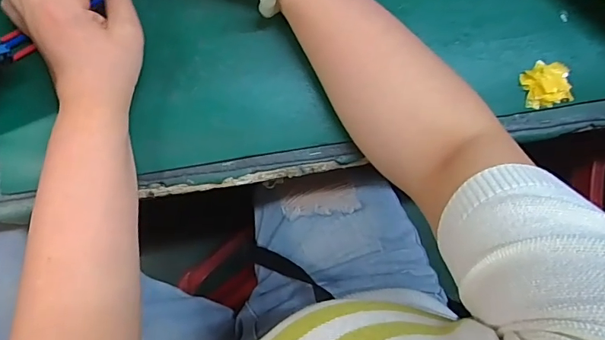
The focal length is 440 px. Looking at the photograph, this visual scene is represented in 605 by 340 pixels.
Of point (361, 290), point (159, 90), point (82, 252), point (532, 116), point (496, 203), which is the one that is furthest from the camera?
point (361, 290)

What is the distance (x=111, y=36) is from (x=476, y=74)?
0.305 metres

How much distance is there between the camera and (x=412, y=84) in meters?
0.322

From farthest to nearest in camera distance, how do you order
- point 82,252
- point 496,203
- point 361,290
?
point 361,290, point 82,252, point 496,203

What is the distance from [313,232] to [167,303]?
7.16 inches

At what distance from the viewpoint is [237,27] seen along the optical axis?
38.2 centimetres

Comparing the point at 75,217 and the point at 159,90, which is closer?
the point at 75,217

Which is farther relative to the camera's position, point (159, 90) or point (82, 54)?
point (159, 90)

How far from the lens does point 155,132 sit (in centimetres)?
36.8

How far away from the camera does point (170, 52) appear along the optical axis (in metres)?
0.373

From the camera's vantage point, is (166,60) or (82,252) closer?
(82,252)

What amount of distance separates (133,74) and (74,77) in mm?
41

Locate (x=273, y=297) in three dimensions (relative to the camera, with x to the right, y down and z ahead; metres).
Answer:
(-0.033, 0.147, 0.513)

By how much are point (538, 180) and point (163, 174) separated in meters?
0.278

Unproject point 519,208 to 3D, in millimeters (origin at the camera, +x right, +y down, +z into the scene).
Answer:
(124, 22, 253)

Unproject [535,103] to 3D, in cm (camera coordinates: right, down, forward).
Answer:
(21.2, -6.1, 40.2)

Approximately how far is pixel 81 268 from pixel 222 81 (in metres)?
0.180

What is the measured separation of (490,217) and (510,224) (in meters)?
0.014

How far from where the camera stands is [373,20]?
32.7 cm

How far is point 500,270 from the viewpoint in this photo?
0.231 m

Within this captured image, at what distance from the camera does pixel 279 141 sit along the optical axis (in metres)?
0.378

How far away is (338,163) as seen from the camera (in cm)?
39.0

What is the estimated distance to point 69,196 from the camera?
0.310 metres
